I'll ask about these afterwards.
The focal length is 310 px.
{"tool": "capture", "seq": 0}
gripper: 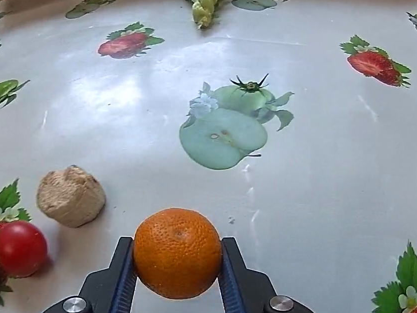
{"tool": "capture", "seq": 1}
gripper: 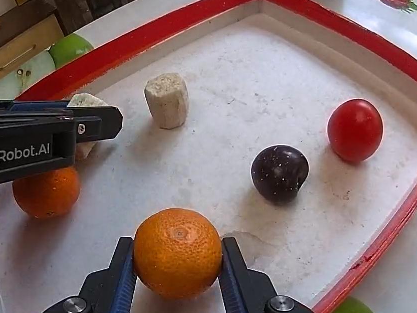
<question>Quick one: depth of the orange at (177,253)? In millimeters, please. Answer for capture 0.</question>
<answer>~99 mm</answer>
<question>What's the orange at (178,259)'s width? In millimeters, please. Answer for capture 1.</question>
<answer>~32 mm</answer>
